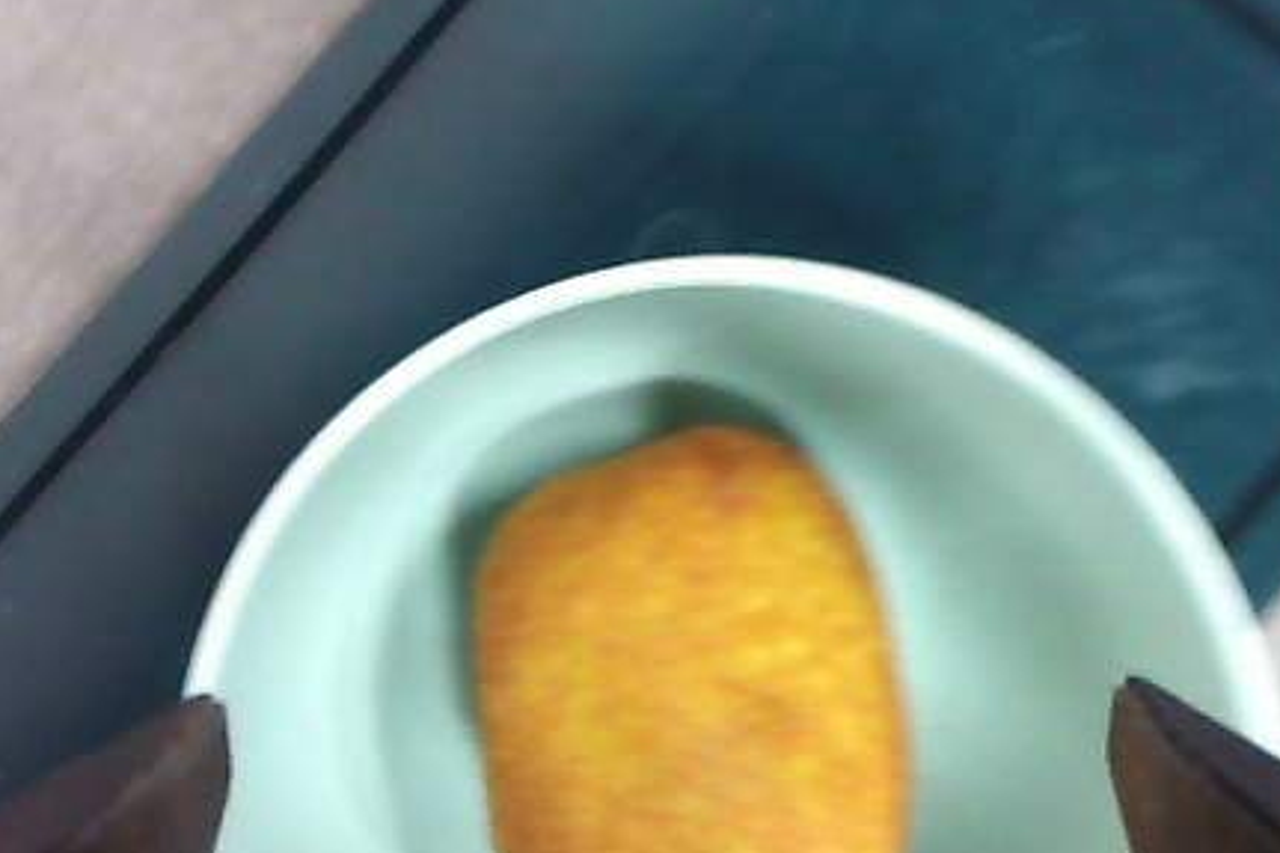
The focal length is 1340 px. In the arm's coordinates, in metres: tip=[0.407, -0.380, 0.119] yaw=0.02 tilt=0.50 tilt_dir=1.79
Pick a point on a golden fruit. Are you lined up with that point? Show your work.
Golden fruit: pixel (690, 711)
Where the gripper would land: (719, 690)
Gap right in the picture: about -0.003 m
Gap up in the picture: about -0.003 m
Picture right, in the arm's axes = (cos(yaw), sin(yaw)) = (cos(0.02), sin(0.02)) = (1.000, 0.020)
Picture up, in the arm's axes = (-sin(yaw), cos(yaw)) = (-0.020, 1.000)
Move = gap right * picture right + gap up * picture up = -0.003 * (1.000, 0.020) + (-0.003) * (-0.020, 1.000) = (-0.003, -0.003) m
New position = tip + move = (0.407, -0.380) + (-0.003, -0.003) = (0.404, -0.383) m
Length of the move = sqrt((-0.003)^2 + (-0.003)^2) = 0.004 m
Lined up (within 0.02 m)? 0.004 < 0.02, so yes
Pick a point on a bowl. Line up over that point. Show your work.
Bowl: pixel (1040, 578)
Where the gripper would land: (719, 690)
Gap right in the picture: about 0.040 m
Gap up in the picture: about 0.012 m
Picture right, in the arm's axes = (cos(yaw), sin(yaw)) = (cos(0.02), sin(0.02)) = (1.000, 0.020)
Picture up, in the arm's axes = (-sin(yaw), cos(yaw)) = (-0.020, 1.000)
Move = gap right * picture right + gap up * picture up = 0.040 * (1.000, 0.020) + 0.012 * (-0.020, 1.000) = (0.040, 0.013) m
New position = tip + move = (0.407, -0.380) + (0.040, 0.013) = (0.447, -0.367) m
Length of the move = sqrt(0.040^2 + 0.013^2) = 0.042 m
Lined up to begin with (within 0.02 m)? 0.042 >= 0.02, so no
